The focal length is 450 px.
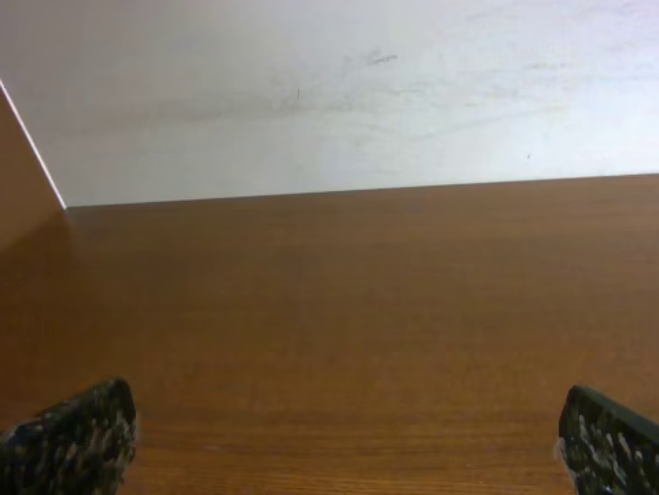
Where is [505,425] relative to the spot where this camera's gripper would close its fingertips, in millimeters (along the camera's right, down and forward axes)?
(108, 79, 181)

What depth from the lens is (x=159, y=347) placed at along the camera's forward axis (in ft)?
1.293

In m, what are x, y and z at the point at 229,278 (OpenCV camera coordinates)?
(-0.104, 0.033, 0.477)

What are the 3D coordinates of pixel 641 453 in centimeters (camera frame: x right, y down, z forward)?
(5.0, 3.3, 6.8)

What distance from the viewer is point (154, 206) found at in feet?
2.232

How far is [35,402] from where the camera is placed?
0.358m

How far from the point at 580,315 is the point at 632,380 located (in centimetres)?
7.0

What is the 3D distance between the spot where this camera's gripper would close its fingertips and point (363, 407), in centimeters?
22.4

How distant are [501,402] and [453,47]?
0.411m

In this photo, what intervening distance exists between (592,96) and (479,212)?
0.652ft

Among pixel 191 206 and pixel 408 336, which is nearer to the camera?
pixel 408 336

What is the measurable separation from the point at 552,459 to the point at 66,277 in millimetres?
519

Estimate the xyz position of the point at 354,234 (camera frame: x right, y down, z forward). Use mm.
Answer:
(30, -15, 520)

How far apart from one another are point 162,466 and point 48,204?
1.823ft

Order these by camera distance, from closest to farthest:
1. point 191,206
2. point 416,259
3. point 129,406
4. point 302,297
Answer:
point 129,406 → point 302,297 → point 416,259 → point 191,206

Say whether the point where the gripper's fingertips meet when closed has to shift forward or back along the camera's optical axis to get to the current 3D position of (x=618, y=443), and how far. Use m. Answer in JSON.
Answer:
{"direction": "back", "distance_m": 0.021}

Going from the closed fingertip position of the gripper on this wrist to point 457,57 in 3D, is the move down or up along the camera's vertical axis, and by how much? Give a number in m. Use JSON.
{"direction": "up", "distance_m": 0.262}

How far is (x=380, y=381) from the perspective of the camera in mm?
324

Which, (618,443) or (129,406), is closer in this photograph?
(618,443)

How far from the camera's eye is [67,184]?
70.3 centimetres

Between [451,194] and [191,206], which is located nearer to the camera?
[451,194]

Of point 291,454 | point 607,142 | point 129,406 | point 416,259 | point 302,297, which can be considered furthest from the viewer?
point 607,142

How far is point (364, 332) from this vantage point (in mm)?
373

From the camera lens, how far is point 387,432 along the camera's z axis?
28.6cm

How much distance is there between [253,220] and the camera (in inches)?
23.26

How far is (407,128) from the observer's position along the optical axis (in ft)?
1.893

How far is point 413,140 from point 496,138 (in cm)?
10.6
